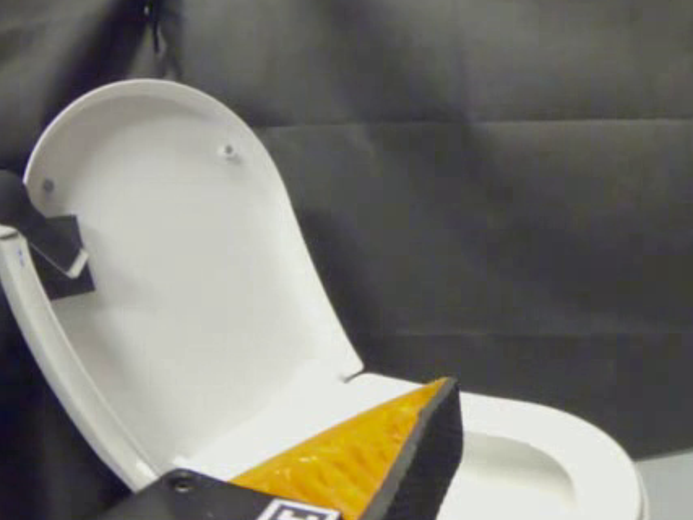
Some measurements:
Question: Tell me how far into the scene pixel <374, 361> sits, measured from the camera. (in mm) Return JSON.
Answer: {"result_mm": 909}

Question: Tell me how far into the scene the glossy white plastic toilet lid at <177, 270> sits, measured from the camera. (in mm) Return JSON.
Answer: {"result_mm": 568}

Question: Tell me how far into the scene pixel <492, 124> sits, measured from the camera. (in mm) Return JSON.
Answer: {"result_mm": 681}

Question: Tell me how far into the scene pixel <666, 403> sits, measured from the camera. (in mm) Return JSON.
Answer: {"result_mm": 745}

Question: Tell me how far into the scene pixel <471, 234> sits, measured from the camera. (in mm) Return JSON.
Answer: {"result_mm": 759}

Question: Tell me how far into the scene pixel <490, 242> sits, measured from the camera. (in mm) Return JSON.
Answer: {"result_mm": 752}

